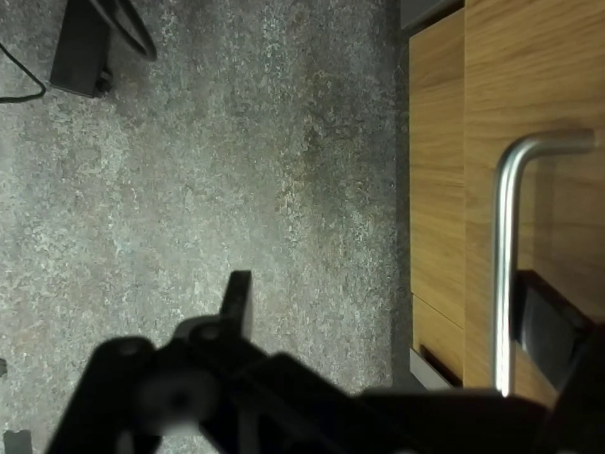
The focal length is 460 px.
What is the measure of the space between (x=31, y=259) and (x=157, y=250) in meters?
0.221

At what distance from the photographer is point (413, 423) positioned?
88mm

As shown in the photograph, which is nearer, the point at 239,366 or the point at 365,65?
the point at 239,366

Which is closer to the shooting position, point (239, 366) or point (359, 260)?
point (239, 366)

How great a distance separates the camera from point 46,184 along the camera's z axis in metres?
0.800

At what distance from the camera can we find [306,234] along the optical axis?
0.910 m

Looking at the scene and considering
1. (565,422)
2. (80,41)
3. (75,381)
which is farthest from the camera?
(75,381)

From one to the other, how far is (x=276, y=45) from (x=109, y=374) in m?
0.827

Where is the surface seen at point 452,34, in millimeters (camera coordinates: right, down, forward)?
(217, -278, 678)

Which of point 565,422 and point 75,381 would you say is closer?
point 565,422

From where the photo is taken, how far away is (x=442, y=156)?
0.731 metres

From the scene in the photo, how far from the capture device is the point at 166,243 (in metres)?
0.857

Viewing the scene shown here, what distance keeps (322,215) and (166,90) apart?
1.217 feet

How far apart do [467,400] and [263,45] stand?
83.3cm

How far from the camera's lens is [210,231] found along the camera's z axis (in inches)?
34.28

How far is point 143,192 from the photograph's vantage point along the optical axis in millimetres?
835

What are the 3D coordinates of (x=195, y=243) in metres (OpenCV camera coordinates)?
(-0.204, 0.032, 0.868)

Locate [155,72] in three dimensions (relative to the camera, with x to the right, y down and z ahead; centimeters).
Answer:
(-26.0, -27.2, 80.8)

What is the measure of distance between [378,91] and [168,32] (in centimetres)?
40.0

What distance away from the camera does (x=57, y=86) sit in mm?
734

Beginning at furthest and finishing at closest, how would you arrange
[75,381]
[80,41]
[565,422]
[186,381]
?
[75,381] > [80,41] > [186,381] > [565,422]

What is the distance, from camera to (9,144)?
779mm

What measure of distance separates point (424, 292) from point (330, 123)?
357mm
